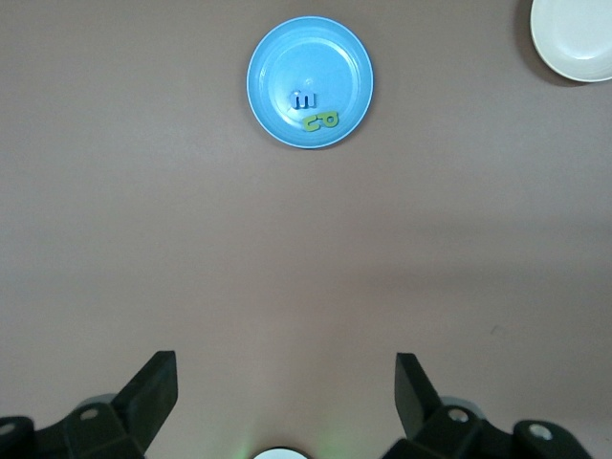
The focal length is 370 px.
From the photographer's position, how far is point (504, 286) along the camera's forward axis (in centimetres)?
64.6

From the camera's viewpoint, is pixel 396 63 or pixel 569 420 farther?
pixel 569 420

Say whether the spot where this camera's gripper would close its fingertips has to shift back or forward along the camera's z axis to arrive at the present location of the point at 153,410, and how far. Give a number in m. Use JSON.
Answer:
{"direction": "back", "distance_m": 0.036}

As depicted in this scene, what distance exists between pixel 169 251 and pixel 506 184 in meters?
0.591

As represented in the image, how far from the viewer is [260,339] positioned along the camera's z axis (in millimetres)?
677

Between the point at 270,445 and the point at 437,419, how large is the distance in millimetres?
712

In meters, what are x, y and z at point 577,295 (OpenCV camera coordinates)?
(0.470, 0.109, 0.644)

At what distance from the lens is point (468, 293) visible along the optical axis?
25.58 inches

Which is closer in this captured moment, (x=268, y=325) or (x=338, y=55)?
(x=338, y=55)

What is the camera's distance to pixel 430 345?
667 millimetres

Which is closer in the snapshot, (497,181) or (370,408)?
(497,181)

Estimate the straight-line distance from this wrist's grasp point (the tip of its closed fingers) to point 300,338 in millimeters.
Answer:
526

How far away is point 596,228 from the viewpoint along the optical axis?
624mm

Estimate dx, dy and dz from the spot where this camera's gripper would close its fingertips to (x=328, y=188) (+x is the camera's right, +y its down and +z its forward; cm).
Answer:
(4.3, -13.8, 46.5)

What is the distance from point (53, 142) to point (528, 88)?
80.0 centimetres

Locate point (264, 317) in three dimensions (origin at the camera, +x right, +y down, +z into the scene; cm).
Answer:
(-8.1, 15.2, 67.0)

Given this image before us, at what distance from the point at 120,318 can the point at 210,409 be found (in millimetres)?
241

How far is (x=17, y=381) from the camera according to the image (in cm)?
70.8

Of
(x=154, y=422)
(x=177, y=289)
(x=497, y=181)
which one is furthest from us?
(x=177, y=289)

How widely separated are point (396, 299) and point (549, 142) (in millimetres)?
363

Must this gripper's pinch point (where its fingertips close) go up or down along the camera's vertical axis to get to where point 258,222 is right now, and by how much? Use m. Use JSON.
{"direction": "up", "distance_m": 0.082}

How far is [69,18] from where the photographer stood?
600 mm

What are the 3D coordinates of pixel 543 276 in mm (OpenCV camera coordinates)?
(409, 75, 641)

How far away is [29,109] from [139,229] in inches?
10.70

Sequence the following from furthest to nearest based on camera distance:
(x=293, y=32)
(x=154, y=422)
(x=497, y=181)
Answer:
(x=497, y=181) → (x=293, y=32) → (x=154, y=422)

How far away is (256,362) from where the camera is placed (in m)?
0.685

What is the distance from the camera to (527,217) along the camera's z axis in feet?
2.053
